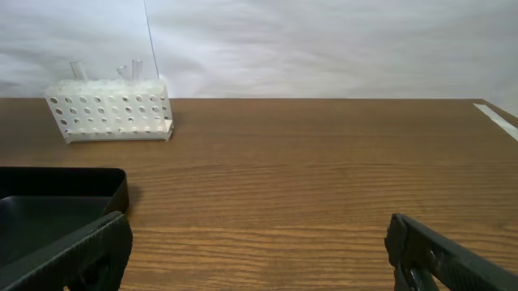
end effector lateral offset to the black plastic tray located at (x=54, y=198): Left by 265mm.
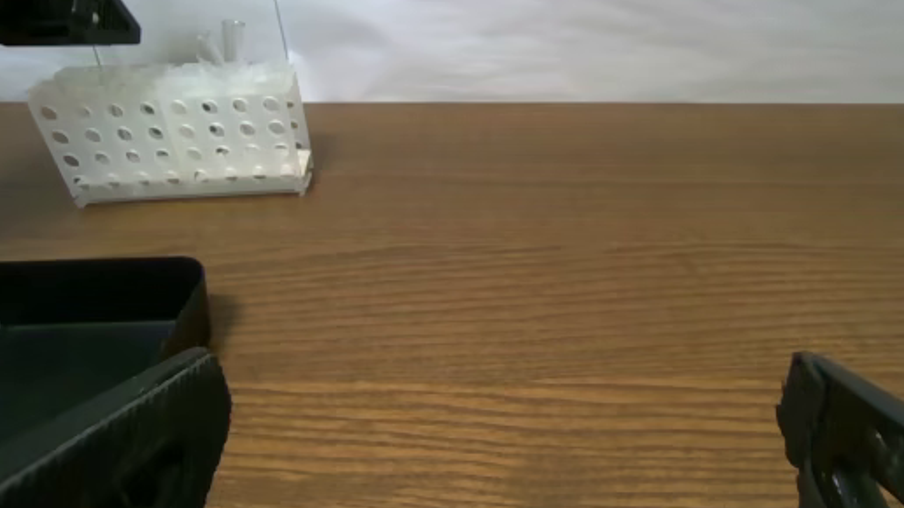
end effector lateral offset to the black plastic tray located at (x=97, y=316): Left by 243mm.
